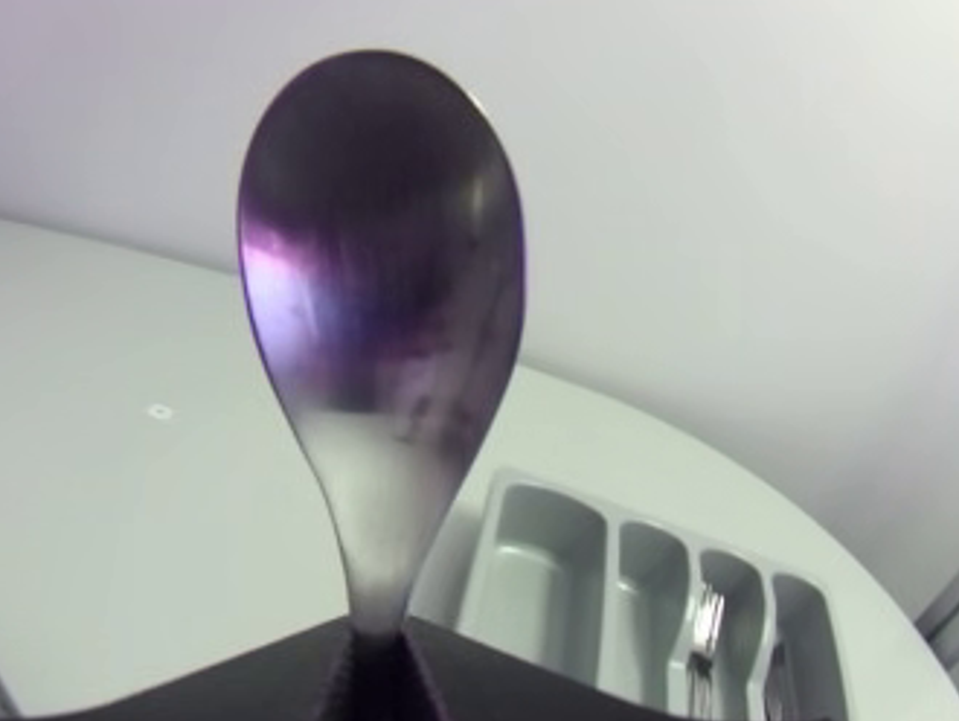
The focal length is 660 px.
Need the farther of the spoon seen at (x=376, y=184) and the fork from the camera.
the fork

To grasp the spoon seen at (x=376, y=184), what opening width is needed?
33mm

